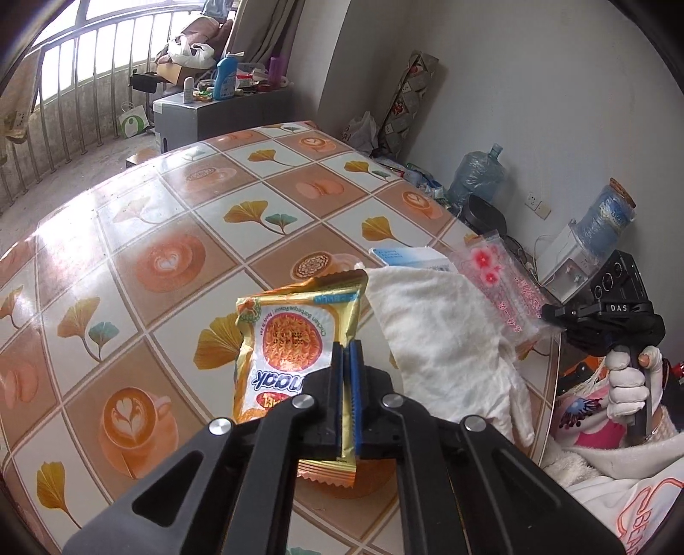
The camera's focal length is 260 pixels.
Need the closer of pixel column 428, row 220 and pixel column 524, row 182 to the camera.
Pixel column 428, row 220
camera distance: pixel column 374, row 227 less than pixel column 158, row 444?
No
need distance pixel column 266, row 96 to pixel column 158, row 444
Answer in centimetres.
122.1 centimeters
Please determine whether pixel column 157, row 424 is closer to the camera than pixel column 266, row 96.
Yes
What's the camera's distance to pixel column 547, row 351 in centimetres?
23.4 centimeters
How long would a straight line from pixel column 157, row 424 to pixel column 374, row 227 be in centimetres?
26.7 centimeters
